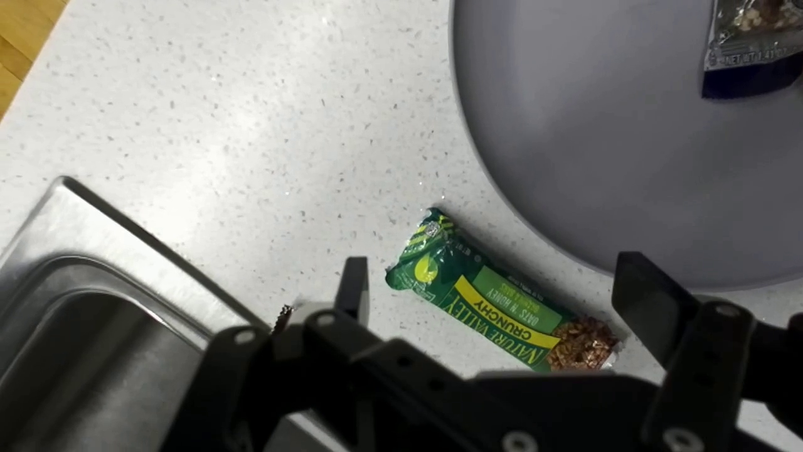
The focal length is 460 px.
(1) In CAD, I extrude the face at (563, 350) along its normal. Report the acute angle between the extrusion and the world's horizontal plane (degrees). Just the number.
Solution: 81
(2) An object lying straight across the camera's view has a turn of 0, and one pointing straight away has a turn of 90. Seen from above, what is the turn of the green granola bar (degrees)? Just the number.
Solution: 33
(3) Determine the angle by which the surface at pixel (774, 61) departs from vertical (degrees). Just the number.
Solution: 75
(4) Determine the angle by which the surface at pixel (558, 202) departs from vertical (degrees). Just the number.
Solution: 70
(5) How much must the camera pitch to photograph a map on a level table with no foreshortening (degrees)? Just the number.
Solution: 18
